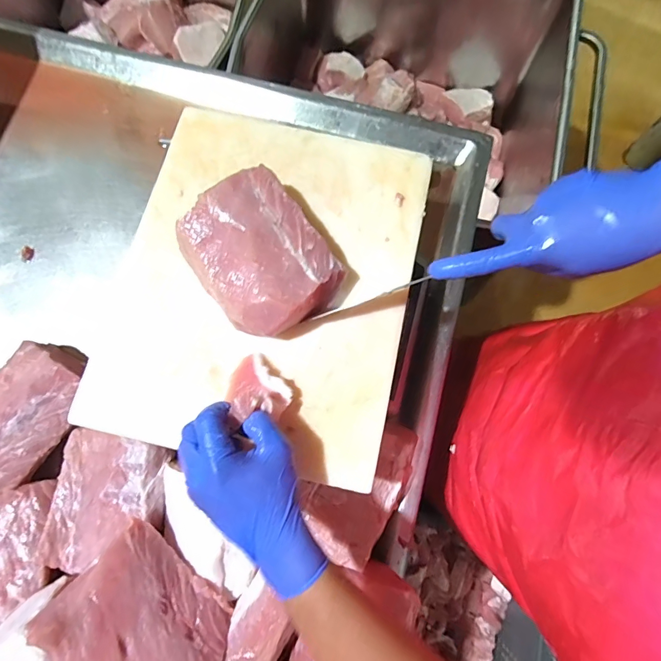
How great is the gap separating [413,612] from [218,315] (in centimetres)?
36.0

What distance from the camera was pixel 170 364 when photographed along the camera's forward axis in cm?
42.7

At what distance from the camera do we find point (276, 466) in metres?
0.334

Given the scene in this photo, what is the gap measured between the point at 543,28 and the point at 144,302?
117.7cm

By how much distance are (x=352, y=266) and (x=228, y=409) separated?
197mm

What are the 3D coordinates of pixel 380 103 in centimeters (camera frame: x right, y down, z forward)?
(13.1, -59.3, 106.7)

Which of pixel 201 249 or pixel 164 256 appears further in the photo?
pixel 164 256

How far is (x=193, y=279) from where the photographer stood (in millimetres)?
444

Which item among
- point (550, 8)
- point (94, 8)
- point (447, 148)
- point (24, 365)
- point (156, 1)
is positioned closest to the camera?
point (24, 365)

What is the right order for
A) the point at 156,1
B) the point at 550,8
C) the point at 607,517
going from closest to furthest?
1. the point at 607,517
2. the point at 550,8
3. the point at 156,1

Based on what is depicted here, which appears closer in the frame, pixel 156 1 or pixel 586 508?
pixel 586 508

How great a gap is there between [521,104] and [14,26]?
1214 mm

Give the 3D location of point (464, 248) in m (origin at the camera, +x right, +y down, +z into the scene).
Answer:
(0.186, -0.114, 0.569)

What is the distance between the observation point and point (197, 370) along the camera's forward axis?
424mm

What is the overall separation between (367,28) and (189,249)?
3.524ft

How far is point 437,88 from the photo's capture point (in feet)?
3.904

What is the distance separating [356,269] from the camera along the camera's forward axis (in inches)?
17.32

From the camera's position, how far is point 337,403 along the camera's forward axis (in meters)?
0.404

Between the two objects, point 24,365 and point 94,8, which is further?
point 94,8

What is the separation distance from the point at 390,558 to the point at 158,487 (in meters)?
0.282

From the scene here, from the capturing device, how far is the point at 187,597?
405 millimetres

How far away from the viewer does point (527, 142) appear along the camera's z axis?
117.3 centimetres

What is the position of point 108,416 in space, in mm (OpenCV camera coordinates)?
(-218, 85, 402)
